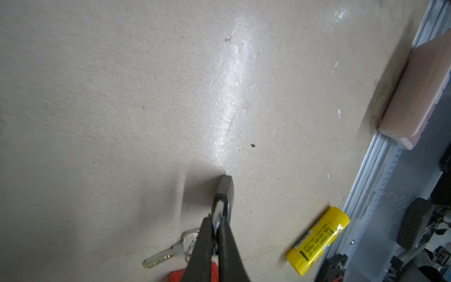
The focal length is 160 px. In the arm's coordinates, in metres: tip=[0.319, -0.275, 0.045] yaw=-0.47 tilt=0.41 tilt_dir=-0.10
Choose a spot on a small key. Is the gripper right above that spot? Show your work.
Small key: pixel (182, 248)
Where the gripper would land: (199, 193)
Error right in the image ≈ -0.017 m
Error up in the image ≈ -0.044 m
Image right, in the arm's axes = (cos(yaw), sin(yaw)) = (cos(-0.47), sin(-0.47)) = (0.892, -0.453)
Image up, in the arm's axes = (-sin(yaw), cos(yaw)) = (0.453, 0.892)
Move = error right · image right + error up · image up = -0.017 · (0.892, -0.453) + (-0.044) · (0.453, 0.892) = (-0.035, -0.032) m
Target = tip + move = (0.319, -0.275) + (-0.035, -0.032) = (0.284, -0.307) m
Length of the move = √((-0.035)² + (-0.032)²) = 0.047 m
Lined up (within 0.02 m)? 0.047 ≥ 0.02, so no
